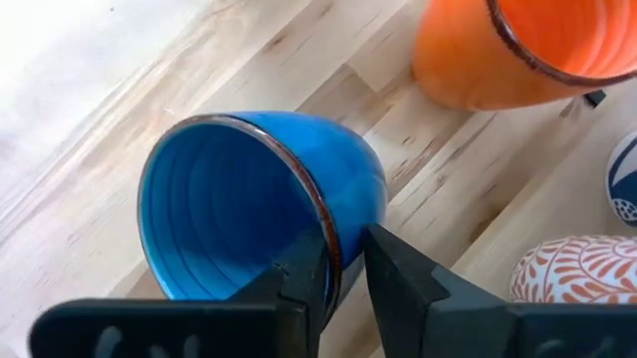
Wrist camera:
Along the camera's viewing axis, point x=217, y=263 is 14.1 cm out.
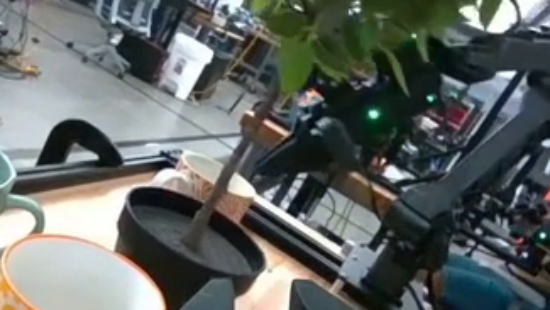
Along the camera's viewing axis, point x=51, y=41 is 500.1 cm out.
